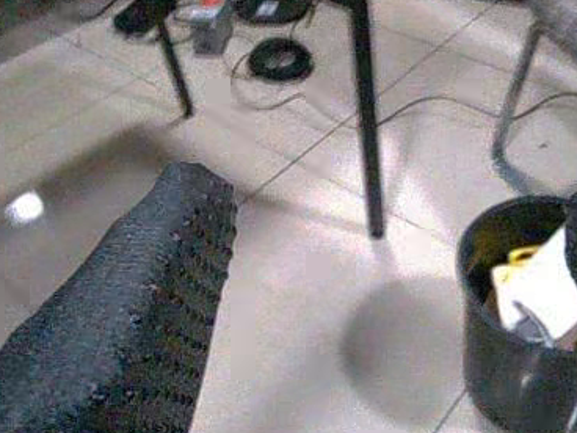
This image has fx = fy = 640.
distance from camera to point (196, 167) (inches)? Just the number.
3.9
distance camera point (333, 231)
(in inches) Just the number.
44.1
So how far away from us is point (108, 325) in this picture (inches)? Just the number.
2.6
Camera distance of point (184, 267) (inches)? Just the number.
3.2
Farther one, point (373, 217) or point (240, 102)?
point (240, 102)
